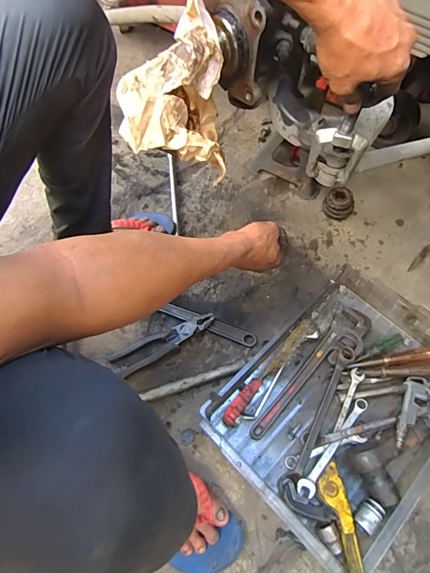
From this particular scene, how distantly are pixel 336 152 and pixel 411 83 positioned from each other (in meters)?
0.68

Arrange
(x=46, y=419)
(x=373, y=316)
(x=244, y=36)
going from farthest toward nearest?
(x=373, y=316)
(x=244, y=36)
(x=46, y=419)

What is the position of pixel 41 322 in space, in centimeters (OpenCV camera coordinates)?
(-12.0, 2.5, 25.0)

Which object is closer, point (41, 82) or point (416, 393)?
point (41, 82)

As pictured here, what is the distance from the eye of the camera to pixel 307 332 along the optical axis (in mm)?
678

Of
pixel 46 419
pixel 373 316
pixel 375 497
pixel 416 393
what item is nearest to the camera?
pixel 46 419

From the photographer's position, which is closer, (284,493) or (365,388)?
(284,493)

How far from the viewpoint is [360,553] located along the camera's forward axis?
53.6cm

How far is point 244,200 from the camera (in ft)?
2.93

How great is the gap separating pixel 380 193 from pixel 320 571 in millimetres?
799

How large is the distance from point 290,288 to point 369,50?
50.9 centimetres

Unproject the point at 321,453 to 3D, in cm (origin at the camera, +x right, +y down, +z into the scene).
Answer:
(18.0, 28.0, 60.8)

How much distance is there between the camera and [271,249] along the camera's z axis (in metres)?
0.51

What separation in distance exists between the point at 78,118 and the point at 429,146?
0.60 m

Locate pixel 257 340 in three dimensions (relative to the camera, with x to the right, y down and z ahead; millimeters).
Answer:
(85, 108, 719)

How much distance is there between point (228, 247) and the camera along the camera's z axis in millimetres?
452

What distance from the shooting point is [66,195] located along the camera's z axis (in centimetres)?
60.4

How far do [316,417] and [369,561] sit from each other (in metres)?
0.21

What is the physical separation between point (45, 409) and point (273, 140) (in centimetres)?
93.0

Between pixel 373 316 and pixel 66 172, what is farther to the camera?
pixel 373 316

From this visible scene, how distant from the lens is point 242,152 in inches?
37.94

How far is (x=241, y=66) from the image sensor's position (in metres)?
0.46

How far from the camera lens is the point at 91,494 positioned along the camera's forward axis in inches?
6.63
